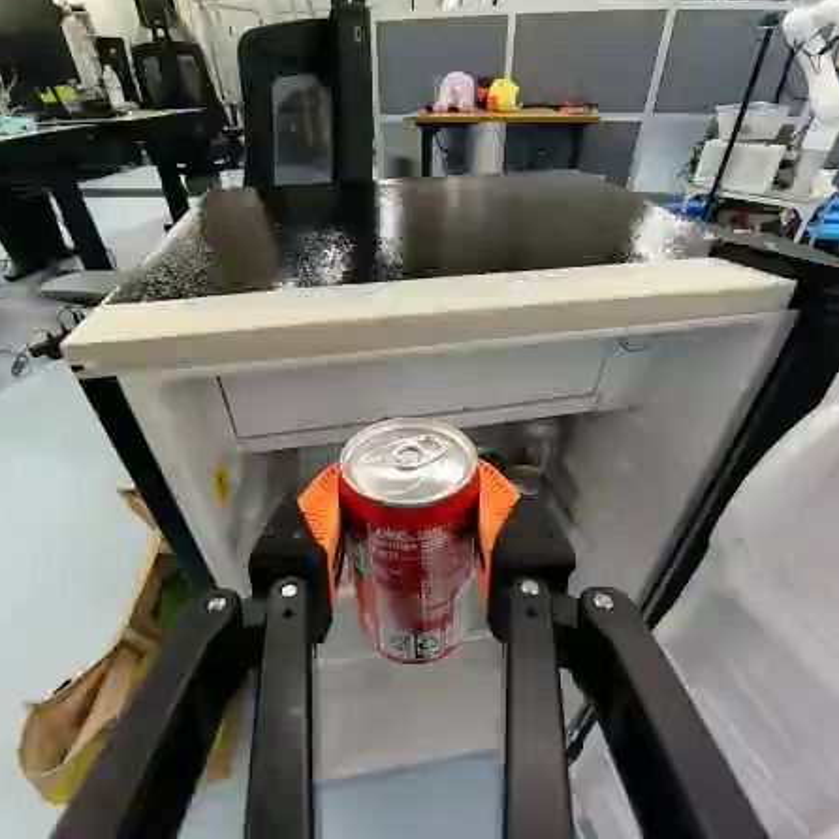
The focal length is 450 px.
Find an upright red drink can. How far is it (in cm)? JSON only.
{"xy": [414, 569], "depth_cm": 17.5}
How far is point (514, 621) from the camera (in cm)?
11.8
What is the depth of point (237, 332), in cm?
24.2
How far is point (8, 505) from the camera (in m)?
1.199
